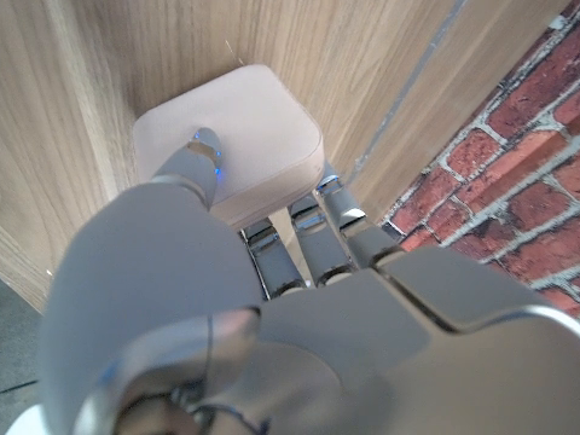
Q: I need to know which is nearer the camera, the surface at (515, 267) or the surface at (80, 81).
A: the surface at (80, 81)
Q: what is distance of the surface at (561, 74) to the camera
In cm, please.
A: around 46.6 centimetres
Q: From where the camera sits, does the surface at (109, 91) lie nearer than the surface at (497, 103)? Yes or no?
A: yes
